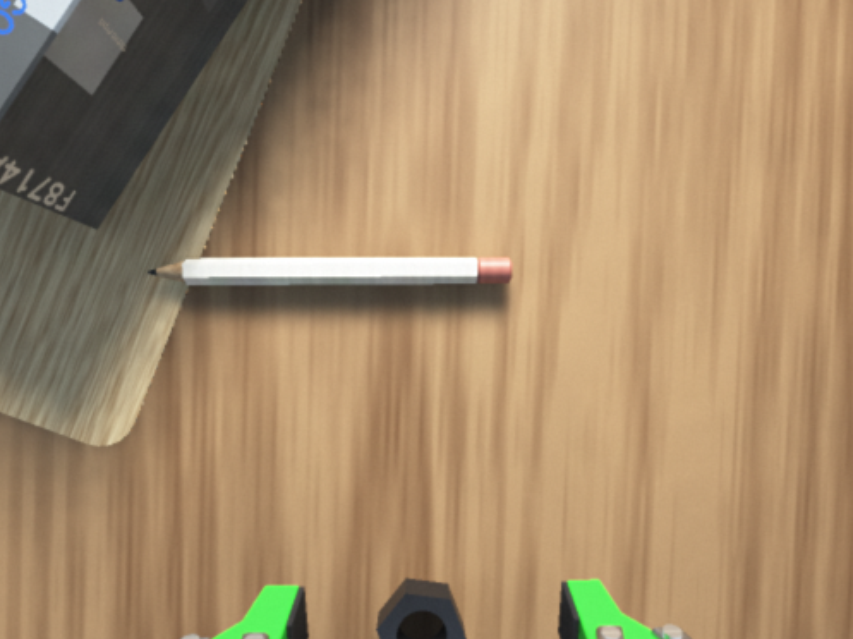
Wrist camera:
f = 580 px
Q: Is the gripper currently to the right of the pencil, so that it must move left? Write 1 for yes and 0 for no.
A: 1
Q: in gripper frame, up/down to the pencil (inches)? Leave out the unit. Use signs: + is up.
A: +3.5
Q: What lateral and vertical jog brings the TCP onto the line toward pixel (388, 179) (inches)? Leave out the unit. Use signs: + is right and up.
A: -0.6, +4.7
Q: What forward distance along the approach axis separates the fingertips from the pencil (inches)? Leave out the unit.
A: 2.0
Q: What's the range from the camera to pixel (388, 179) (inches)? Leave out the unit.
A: 7.7
